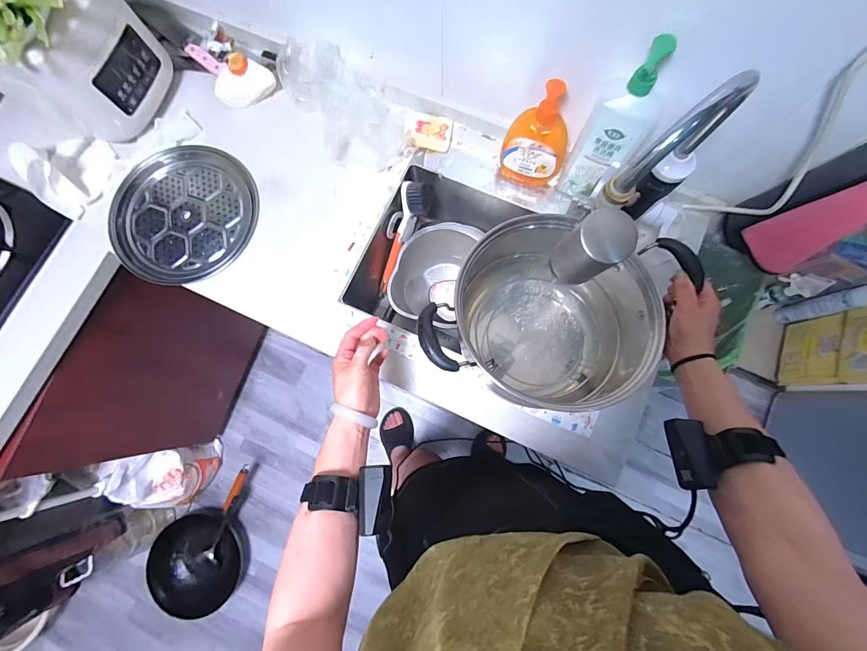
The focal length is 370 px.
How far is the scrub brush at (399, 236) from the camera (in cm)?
77.9
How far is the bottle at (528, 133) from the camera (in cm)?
63.7
